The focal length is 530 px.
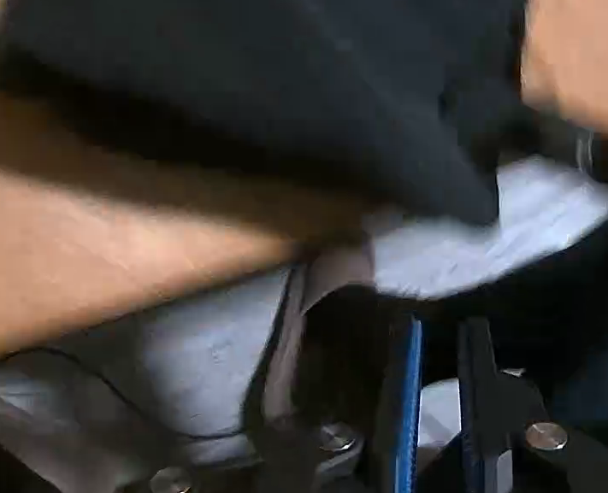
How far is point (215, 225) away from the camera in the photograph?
0.621 ft

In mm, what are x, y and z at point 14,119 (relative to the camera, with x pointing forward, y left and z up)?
(150, 97, 37)

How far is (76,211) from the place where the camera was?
0.164 meters

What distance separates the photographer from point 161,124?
0.173m

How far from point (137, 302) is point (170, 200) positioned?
3.7cm

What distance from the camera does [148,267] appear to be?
17.8 centimetres

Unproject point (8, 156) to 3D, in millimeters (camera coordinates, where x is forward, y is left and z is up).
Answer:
(150, 98, 25)

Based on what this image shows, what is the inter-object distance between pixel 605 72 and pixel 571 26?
0.058 m

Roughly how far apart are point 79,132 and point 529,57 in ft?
0.877

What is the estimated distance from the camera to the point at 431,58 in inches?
9.27

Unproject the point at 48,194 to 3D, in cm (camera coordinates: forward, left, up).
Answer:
(15.8, 8.5, 1.4)

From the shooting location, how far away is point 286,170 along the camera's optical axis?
200 millimetres

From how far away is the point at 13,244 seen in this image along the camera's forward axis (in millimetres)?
153

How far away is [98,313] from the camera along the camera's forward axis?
0.172 meters

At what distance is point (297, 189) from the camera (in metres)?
0.204
